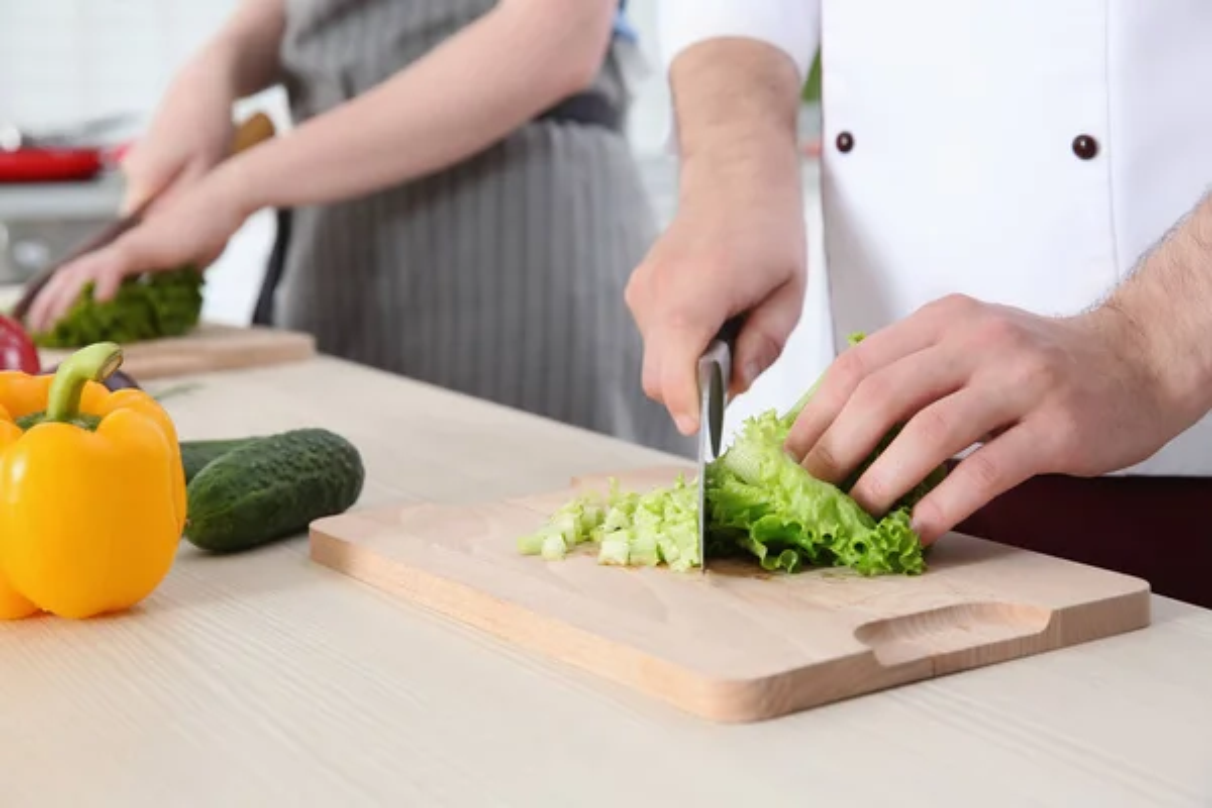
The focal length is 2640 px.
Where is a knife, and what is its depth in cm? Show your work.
Position in the image: (132, 219)
Endpoints: (9, 314), (269, 120)
Size in the image = √((269 - 9)² + (314 - 120)²) = 324 px
Actual size ≈ 24.9 cm
Distance from the camera = focal length · actual size / size in the image = 2640 · 24.9 / 324 = 202.9 cm
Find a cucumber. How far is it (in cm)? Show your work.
Position in the image: (271, 489)
Endpoints: (186, 522), (360, 455)
Size in the image = √((360 - 186)² + (522 - 455)²) = 186 px
Actual size ≈ 8.5 cm
Distance from the camera = focal length · actual size / size in the image = 2640 · 8.5 / 186 = 120.6 cm
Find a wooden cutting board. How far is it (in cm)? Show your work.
Position in the image: (730, 607)
Endpoints: (312, 552), (1142, 625)
Size in the image = √((1142 - 312)² + (625 - 552)²) = 833 px
Actual size ≈ 33.0 cm
Distance from the camera = focal length · actual size / size in the image = 2640 · 33.0 / 833 = 104.6 cm
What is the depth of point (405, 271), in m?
1.970
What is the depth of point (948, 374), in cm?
111.9
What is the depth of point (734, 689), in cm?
96.1
